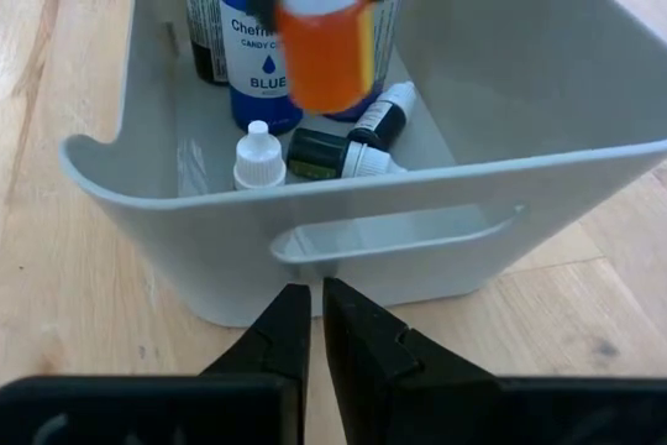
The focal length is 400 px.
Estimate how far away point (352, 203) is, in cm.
7.7
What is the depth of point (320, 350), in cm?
13.6
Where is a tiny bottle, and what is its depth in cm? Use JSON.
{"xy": [383, 121], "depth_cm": 17.2}
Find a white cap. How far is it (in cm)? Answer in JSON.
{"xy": [260, 167], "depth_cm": 12.8}
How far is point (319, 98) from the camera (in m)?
0.080
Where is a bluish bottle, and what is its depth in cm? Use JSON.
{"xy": [252, 45], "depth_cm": 15.2}
